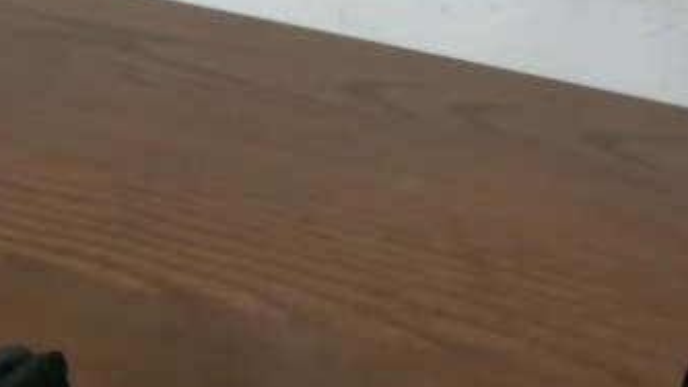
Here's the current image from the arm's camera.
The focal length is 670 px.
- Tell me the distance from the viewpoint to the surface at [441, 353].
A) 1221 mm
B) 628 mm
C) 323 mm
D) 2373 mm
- C)
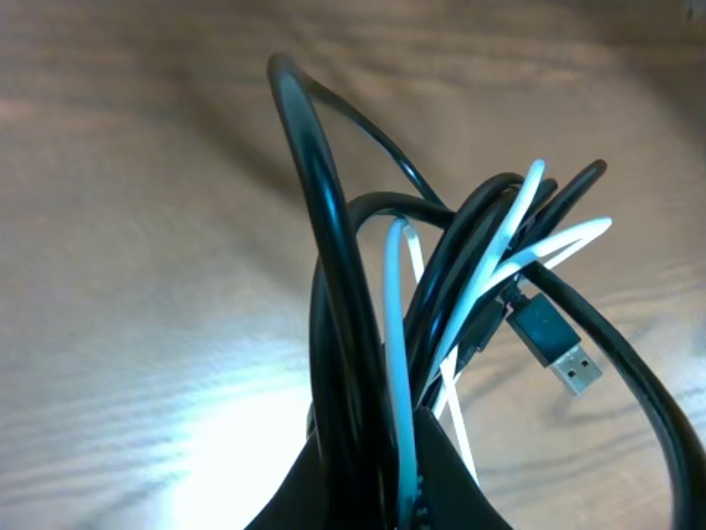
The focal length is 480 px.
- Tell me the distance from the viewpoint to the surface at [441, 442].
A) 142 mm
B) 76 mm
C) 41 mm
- B)
